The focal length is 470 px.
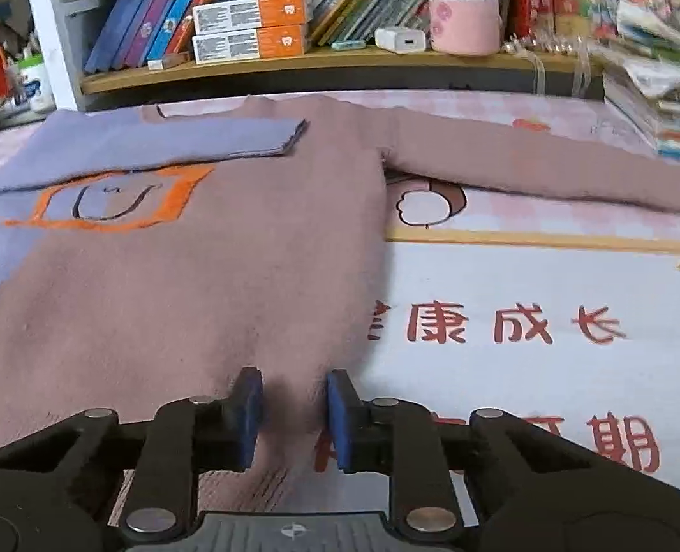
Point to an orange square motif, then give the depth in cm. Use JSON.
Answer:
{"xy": [115, 201], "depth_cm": 30.6}

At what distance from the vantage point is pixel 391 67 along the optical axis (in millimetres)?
556

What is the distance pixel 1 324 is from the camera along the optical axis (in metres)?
0.190

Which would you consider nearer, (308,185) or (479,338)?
(479,338)

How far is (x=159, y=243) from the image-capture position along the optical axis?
0.239m

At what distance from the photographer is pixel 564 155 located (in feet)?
1.096

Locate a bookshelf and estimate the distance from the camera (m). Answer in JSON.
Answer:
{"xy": [307, 61], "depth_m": 0.542}

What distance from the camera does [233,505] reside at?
115 mm

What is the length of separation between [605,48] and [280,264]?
478mm

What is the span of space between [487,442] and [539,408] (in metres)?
0.098

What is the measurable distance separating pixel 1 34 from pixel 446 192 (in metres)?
0.948

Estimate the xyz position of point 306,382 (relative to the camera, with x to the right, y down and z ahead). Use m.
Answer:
(-0.010, 0.034, 0.149)

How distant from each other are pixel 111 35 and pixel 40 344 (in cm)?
61.7

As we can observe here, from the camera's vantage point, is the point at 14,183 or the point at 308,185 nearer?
the point at 308,185

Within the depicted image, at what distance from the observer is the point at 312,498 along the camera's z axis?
12.5cm

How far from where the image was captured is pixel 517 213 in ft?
0.910

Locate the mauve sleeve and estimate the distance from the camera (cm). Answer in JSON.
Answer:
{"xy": [562, 169], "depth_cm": 31.4}

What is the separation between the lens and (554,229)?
26.0cm

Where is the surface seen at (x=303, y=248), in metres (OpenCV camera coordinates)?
(-0.018, -0.014, 0.236)

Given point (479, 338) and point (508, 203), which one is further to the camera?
point (508, 203)
